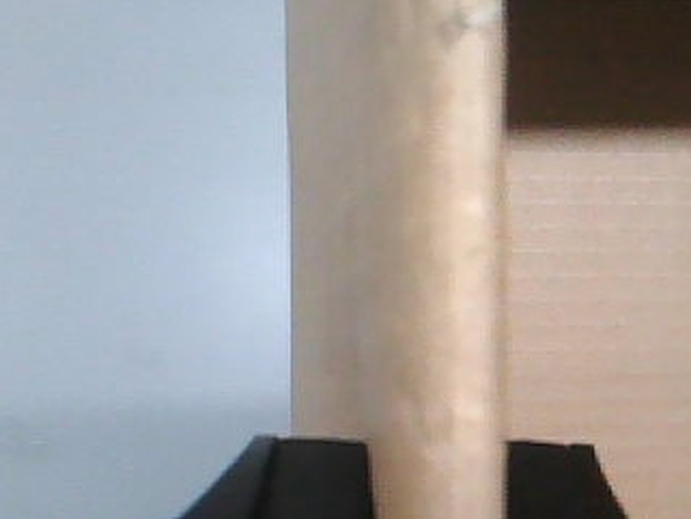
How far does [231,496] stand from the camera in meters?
0.10

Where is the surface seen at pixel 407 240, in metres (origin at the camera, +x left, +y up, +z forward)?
(-0.006, 0.002, 0.097)

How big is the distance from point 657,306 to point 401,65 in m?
0.24

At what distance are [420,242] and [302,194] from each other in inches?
3.37

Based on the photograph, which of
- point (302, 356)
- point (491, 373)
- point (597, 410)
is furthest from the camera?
point (597, 410)

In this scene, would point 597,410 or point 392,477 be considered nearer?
point 392,477

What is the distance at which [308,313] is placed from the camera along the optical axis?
6.87 inches

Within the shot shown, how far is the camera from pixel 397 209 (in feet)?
0.33

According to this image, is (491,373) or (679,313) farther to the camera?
(679,313)

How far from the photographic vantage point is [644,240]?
0.32m

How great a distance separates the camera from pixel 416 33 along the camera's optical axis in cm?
9.8

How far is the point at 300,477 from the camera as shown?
0.10 meters

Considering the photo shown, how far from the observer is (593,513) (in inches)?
3.76

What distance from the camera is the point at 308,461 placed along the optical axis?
106mm

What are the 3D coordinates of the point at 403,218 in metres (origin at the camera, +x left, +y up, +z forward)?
(-0.005, 0.004, 0.098)

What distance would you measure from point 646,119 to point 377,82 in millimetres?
238

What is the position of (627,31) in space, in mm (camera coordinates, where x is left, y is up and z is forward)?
(-88, 72, 331)

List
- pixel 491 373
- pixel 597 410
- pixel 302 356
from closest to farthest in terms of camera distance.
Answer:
pixel 491 373
pixel 302 356
pixel 597 410

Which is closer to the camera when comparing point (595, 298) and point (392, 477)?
point (392, 477)

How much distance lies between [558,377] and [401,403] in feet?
0.75

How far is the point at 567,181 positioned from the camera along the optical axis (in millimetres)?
322

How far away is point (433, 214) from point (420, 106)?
10mm
